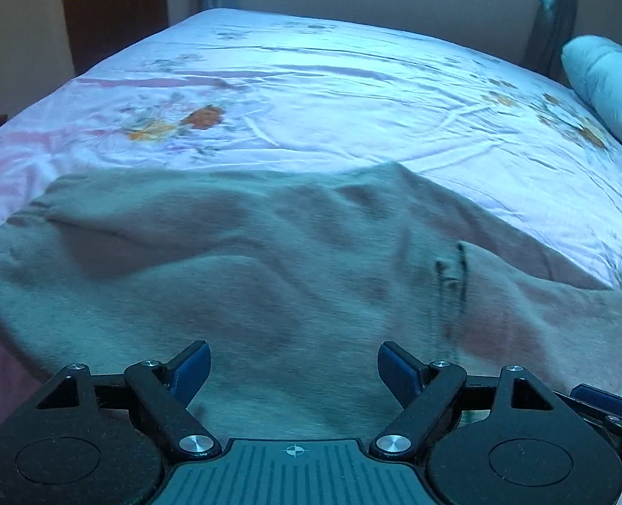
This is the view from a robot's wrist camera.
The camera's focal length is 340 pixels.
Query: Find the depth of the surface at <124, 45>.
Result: It's 1.534m away.
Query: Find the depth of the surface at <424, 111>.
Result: It's 0.451m away.
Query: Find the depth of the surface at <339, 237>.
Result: It's 0.235m away.
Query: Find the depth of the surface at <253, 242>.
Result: It's 0.213m away.
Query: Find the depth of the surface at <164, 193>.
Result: It's 0.228m away.
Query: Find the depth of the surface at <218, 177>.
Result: It's 0.264m away.
